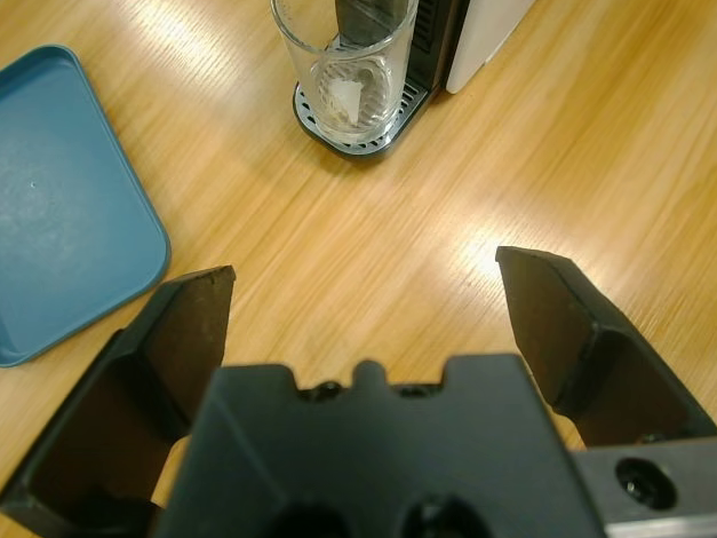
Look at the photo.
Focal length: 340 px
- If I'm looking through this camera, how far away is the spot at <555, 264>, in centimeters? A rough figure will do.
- Roughly 9 cm from the viewpoint.
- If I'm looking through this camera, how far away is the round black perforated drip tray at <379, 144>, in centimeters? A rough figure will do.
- Roughly 25 cm from the viewpoint.
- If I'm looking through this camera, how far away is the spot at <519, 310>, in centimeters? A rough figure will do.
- Roughly 11 cm from the viewpoint.
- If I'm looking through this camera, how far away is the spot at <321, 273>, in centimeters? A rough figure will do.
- Roughly 26 cm from the viewpoint.
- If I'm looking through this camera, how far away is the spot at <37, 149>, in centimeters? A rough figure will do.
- Roughly 29 cm from the viewpoint.
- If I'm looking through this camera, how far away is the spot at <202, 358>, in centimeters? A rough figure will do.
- Roughly 10 cm from the viewpoint.
